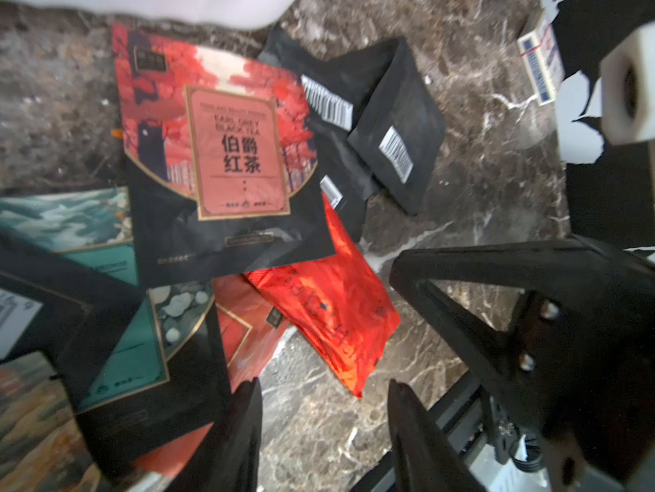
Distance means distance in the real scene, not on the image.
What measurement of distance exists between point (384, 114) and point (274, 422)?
172mm

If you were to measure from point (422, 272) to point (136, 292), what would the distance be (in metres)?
0.11

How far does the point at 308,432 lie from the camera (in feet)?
0.48

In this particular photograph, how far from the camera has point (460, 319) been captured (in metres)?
0.12

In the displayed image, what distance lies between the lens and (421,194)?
20.4cm

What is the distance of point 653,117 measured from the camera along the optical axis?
3.09 inches

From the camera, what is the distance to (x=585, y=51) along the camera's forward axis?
1.376 ft

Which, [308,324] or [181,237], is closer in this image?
[181,237]

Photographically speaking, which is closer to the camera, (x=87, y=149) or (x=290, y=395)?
(x=87, y=149)

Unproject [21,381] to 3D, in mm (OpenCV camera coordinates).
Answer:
(-88, 37, 81)

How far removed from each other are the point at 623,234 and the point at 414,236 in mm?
477

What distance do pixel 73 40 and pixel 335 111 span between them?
0.365 ft

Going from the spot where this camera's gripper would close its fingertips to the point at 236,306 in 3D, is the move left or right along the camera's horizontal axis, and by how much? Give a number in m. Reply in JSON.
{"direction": "left", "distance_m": 0.041}

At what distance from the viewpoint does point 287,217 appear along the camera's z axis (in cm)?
12.5

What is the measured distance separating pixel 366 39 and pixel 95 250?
18.7 cm

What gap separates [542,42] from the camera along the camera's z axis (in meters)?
0.32

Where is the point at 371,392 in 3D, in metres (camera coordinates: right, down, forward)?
(0.028, 0.085, 0.172)

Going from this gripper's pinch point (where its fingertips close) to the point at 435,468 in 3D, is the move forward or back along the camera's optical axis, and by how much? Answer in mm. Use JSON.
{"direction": "back", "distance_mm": 36}

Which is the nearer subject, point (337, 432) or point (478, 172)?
point (337, 432)

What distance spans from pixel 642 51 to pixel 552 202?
0.37 m

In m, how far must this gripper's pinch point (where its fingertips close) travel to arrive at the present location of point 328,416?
0.07

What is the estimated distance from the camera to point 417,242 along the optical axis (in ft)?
0.66

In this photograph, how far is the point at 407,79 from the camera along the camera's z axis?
0.18 meters

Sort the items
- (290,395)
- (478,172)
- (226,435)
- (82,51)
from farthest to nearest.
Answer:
1. (478,172)
2. (290,395)
3. (82,51)
4. (226,435)

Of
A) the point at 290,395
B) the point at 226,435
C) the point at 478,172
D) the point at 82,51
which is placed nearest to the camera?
the point at 226,435

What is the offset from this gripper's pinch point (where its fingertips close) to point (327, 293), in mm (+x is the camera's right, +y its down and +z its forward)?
(-2, -26, 40)

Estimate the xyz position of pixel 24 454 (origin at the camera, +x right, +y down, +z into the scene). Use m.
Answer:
(-0.088, 0.056, 0.082)
